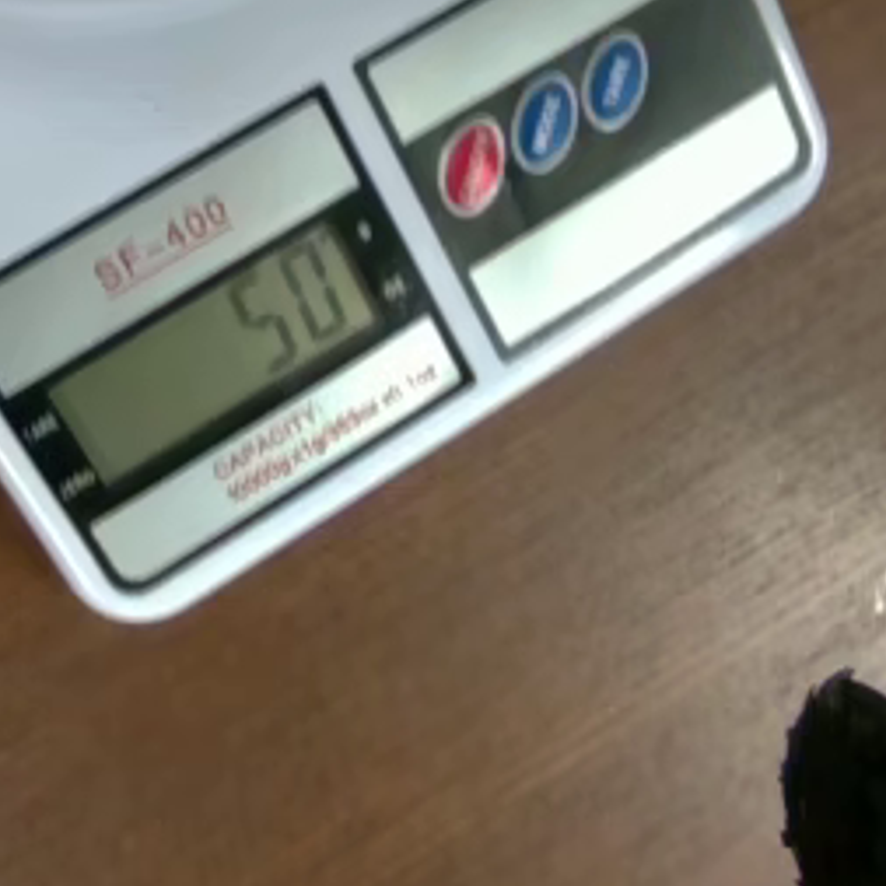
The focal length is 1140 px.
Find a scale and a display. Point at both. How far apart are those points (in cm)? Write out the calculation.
Scale: pixel (253, 218), depth ≈ 17.7 cm
Display: pixel (246, 334), depth ≈ 17.9 cm
Offset in the image plane ≈ 1.8 cm
Depth offset = 17.9 − 17.7 = 0.2 cm
Total distance = √(offset in the image plane² + depth offset²) = √(1.8² + 0.2²) = 1.8 cm
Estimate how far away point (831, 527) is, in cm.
22.0
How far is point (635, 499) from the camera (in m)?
0.213
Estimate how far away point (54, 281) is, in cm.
17.2
